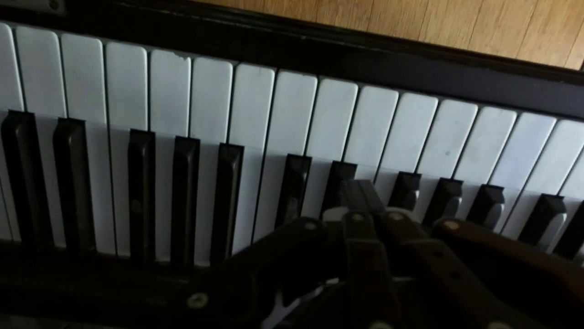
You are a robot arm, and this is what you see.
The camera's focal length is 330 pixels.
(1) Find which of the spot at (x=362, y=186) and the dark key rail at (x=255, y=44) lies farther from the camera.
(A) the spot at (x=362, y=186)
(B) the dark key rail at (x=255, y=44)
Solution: (B)
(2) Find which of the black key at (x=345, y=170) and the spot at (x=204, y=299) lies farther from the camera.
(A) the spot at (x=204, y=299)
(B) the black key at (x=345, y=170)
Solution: (B)
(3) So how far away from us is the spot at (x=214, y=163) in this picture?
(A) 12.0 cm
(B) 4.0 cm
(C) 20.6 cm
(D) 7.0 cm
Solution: (C)
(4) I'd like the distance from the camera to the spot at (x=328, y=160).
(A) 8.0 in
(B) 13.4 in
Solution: (A)
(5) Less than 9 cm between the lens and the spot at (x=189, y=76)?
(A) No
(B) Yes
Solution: (A)
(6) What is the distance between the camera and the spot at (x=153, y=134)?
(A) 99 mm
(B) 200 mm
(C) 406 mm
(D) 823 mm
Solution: (B)
